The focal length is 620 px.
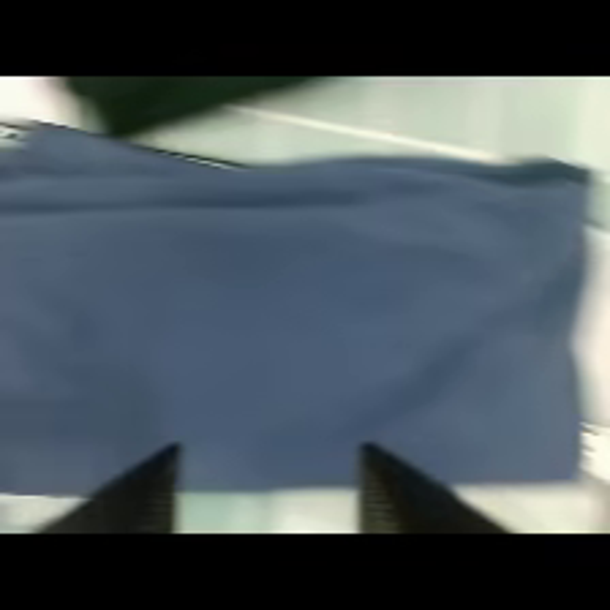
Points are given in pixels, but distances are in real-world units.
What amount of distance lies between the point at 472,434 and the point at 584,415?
0.205 ft

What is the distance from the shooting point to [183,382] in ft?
1.244

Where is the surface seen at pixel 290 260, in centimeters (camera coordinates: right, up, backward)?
(1.4, 4.5, -35.7)

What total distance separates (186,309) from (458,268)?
0.158 m

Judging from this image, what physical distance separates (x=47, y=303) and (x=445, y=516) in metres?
0.302

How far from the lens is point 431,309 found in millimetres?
355

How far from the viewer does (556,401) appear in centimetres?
35.8

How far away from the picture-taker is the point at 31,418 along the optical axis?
0.396 m

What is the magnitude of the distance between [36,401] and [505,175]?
0.307 m

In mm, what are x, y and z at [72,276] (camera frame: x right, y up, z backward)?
(-116, 38, -375)

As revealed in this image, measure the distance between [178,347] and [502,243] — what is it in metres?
0.194

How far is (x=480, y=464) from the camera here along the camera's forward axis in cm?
37.1

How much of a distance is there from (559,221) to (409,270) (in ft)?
0.271

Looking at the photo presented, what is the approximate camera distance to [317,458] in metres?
0.379

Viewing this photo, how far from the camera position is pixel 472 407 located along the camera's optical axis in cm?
36.5

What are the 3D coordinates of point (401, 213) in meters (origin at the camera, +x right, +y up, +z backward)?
(0.076, 0.070, -0.347)

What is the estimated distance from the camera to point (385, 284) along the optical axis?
355mm

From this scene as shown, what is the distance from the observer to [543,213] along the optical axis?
0.339 metres
